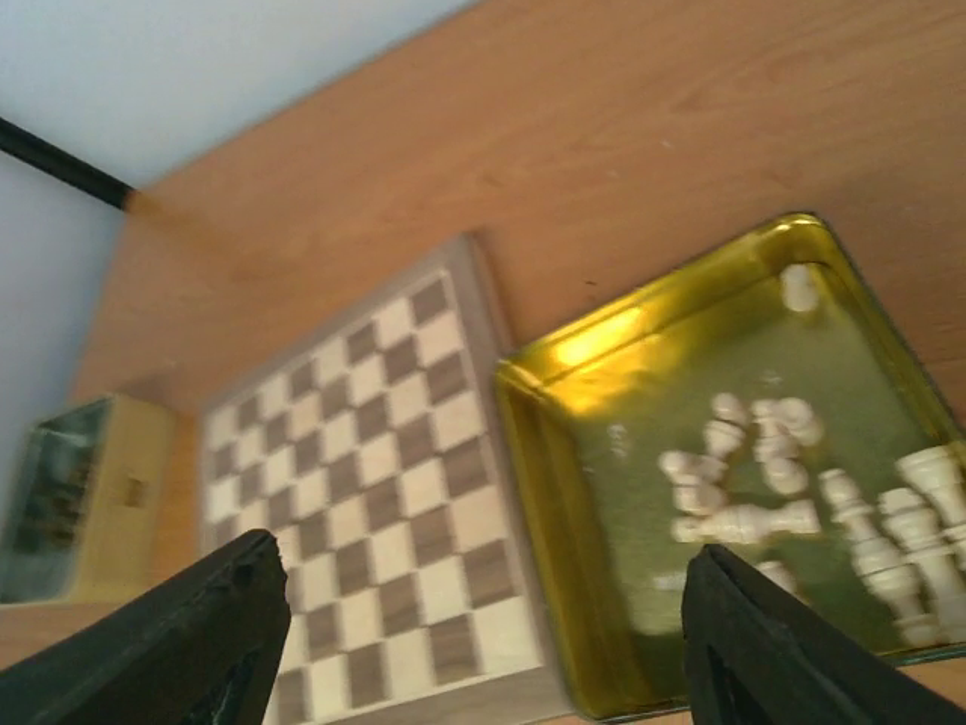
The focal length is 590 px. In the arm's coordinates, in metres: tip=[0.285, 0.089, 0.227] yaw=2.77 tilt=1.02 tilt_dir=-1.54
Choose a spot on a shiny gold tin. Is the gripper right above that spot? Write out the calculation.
Shiny gold tin: at (615, 388)
Spot straight below the gripper: (753, 597)
Offset right in the image ≈ -0.053 m
Offset up in the image ≈ 0.108 m
Image right, in the arm's axes = (cos(yaw), sin(yaw)) = (cos(2.77), sin(2.77)) = (-0.932, 0.363)
Image up, in the arm's axes = (-sin(yaw), cos(yaw)) = (-0.363, -0.932)
Move = offset right · image right + offset up · image up = -0.053 · (-0.932, 0.363) + 0.108 · (-0.363, -0.932) = (0.010, -0.120) m
New position = tip + move = (0.285, 0.089) + (0.010, -0.120) = (0.295, -0.031) m
Length of the move = √(0.010² + (-0.120)²) = 0.120 m
Lined up (within 0.02 m)? 0.120 ≥ 0.02, so no
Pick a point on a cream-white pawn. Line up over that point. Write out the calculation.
Cream-white pawn: at (910, 520)
Spot straight below the gripper: (753, 597)
Offset right in the image ≈ 0.064 m
Offset up in the image ≈ 0.026 m
Image right, in the arm's axes = (cos(yaw), sin(yaw)) = (cos(2.77), sin(2.77)) = (-0.932, 0.363)
Image up, in the arm's axes = (-sin(yaw), cos(yaw)) = (-0.363, -0.932)
Move = offset right · image right + offset up · image up = 0.064 · (-0.932, 0.363) + 0.026 · (-0.363, -0.932) = (-0.069, -0.001) m
New position = tip + move = (0.285, 0.089) + (-0.069, -0.001) = (0.216, 0.088) m
Length of the move = √((-0.069)² + (-0.001)²) = 0.069 m
Lined up to begin with (within 0.02 m)? 0.069 ≥ 0.02, so no
